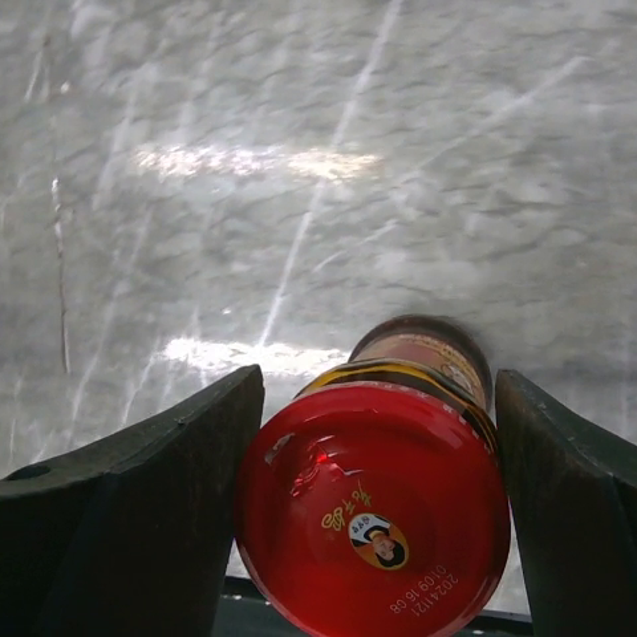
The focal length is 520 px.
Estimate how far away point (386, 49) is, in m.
0.232
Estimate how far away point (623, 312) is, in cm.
23.3
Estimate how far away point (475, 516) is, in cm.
11.2
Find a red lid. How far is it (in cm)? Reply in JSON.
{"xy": [372, 504], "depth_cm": 11.5}
